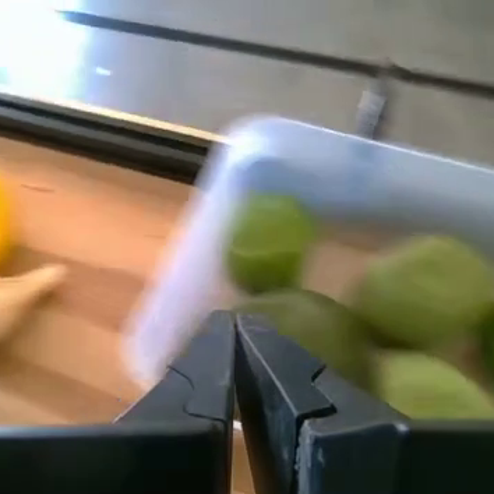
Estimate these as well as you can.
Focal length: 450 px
Would you mind estimating how wide the green lime seen at (274, 225) is? No need to be exact.
-> 3 cm
Give me the depth of the green lime seen at (274, 225).
a: 9 cm
b: 20 cm
-> b
